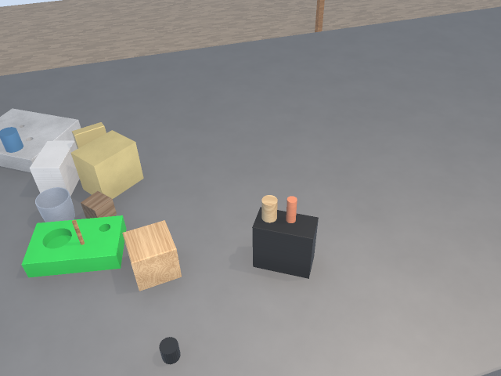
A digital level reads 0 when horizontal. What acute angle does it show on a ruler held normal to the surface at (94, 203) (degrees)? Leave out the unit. 90
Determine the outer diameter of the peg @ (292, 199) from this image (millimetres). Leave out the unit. 12
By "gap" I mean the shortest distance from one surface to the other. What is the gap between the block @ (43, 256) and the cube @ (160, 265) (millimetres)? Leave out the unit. 12
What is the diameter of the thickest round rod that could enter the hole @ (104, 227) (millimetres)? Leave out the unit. 15
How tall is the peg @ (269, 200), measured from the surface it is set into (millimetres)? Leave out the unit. 28
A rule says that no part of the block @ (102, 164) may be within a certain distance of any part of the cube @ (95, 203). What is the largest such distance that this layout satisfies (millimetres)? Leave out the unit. 6
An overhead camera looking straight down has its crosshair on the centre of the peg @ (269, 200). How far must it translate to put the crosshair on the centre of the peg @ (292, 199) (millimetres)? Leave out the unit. 26
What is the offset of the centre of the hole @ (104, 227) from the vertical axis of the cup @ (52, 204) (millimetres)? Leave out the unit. 95
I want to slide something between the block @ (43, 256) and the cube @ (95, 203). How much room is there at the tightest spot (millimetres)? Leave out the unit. 8
